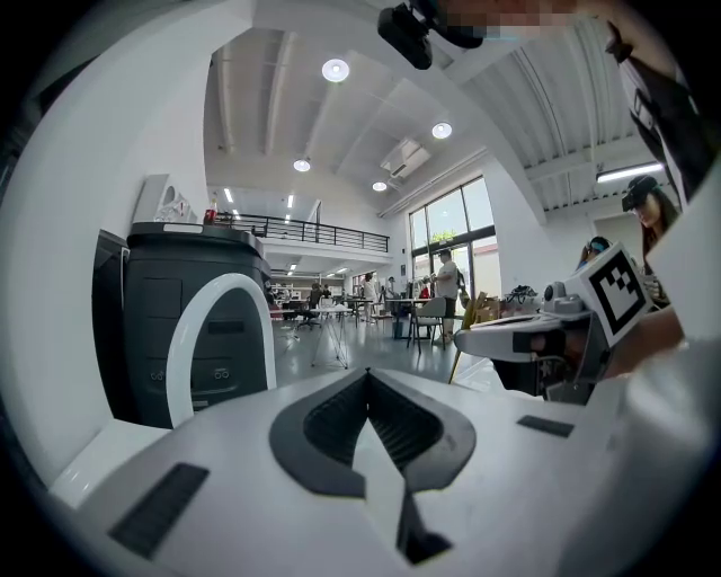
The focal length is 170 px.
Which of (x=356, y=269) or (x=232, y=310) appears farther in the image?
(x=356, y=269)

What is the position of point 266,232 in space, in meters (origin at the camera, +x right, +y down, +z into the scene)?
(-3.063, -1.718, 4.802)

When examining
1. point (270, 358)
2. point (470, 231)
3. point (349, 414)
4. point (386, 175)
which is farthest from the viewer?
point (386, 175)

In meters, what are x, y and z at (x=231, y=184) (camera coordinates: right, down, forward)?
(-4.000, -3.120, 3.917)

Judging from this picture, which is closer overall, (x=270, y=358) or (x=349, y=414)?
(x=349, y=414)

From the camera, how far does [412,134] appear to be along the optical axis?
3.510 m

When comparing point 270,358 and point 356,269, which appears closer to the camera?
point 270,358

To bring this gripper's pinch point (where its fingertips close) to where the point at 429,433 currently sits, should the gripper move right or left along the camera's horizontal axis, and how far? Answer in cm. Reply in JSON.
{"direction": "right", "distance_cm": 1.9}

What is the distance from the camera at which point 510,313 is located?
3.075 m

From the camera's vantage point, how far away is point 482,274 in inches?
165.25

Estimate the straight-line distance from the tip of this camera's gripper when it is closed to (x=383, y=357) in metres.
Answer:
2.215

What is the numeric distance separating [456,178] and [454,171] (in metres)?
0.211

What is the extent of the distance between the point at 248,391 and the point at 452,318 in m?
2.596

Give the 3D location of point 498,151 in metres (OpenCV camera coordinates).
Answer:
(1.501, -1.518, 1.294)

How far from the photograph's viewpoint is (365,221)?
6.295 m

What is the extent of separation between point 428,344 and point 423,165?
530.9 centimetres

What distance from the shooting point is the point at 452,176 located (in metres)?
4.224

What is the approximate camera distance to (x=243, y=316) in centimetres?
51.3

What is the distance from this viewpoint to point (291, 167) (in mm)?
4520

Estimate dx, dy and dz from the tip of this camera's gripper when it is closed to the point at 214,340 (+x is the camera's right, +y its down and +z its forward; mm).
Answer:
(-487, 119, 321)

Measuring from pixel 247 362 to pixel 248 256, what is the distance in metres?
0.379

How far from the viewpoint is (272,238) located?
4823 mm

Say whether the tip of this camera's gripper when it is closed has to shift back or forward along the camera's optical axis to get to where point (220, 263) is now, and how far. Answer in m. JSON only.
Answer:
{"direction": "forward", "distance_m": 0.355}

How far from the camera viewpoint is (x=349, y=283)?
20.589 feet

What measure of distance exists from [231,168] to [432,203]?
21.583 ft

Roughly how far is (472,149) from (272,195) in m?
6.004

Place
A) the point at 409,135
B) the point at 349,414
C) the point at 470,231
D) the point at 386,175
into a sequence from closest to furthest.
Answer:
the point at 349,414, the point at 409,135, the point at 470,231, the point at 386,175
